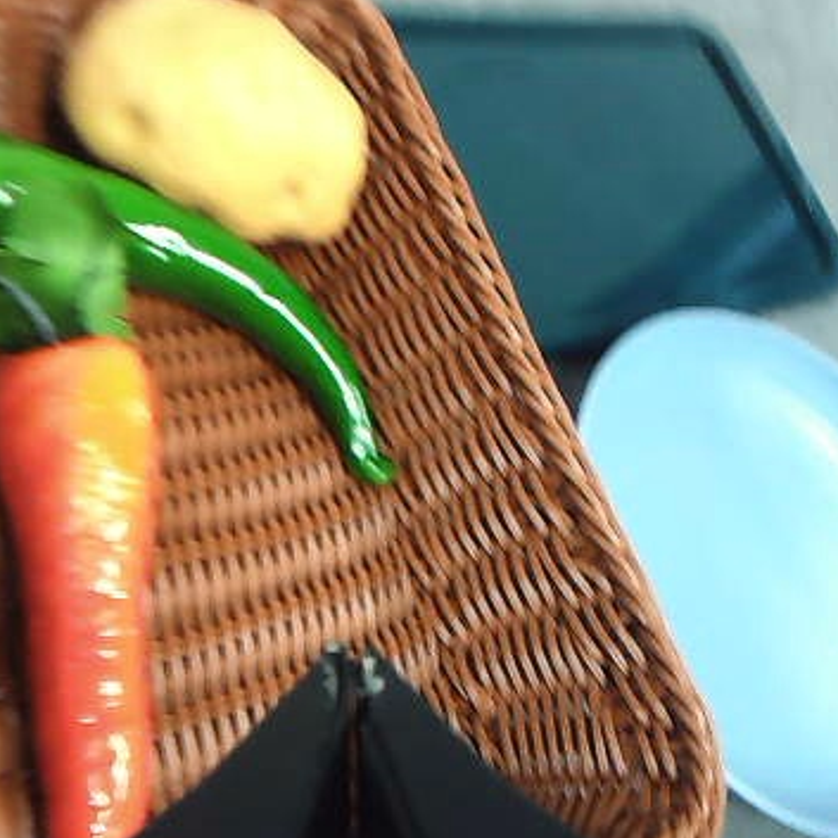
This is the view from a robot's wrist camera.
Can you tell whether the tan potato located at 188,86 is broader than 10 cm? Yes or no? No
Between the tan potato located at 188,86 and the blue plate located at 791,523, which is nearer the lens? It's the tan potato.
